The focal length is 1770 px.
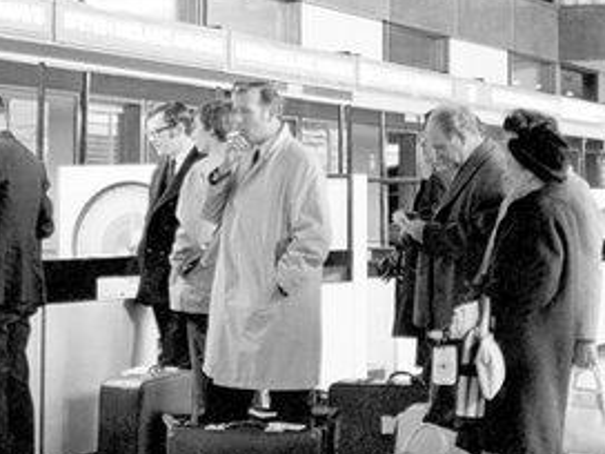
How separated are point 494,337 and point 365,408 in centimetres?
153

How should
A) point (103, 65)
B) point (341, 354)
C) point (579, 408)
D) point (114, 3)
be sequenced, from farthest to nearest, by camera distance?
point (114, 3), point (341, 354), point (103, 65), point (579, 408)

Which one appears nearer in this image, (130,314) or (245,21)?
(130,314)

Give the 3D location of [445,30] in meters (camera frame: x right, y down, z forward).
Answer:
(1.48, -2.03, 18.25)

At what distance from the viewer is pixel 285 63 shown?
8.84m

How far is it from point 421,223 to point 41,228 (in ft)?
5.05

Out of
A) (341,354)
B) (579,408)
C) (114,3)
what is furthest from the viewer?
(114,3)

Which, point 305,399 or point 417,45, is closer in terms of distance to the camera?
point 305,399

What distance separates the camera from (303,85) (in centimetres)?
903

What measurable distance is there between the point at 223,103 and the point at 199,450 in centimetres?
168

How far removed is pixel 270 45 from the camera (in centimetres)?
880

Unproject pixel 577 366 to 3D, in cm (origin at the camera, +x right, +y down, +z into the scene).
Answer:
(91, 46, 591)

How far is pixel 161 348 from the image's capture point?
25.6ft

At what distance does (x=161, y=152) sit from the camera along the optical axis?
7.72 m

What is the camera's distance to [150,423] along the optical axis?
24.0 ft

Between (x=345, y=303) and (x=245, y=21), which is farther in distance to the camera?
(x=245, y=21)

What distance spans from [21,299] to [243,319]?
3.27ft

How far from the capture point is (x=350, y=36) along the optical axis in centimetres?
1635

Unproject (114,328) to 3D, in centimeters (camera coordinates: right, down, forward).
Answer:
(-84, 45, 786)

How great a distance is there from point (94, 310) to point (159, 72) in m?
1.14

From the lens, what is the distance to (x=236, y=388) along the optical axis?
6.36 metres

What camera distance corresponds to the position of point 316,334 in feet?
20.5

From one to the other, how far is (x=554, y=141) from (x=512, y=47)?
579 inches
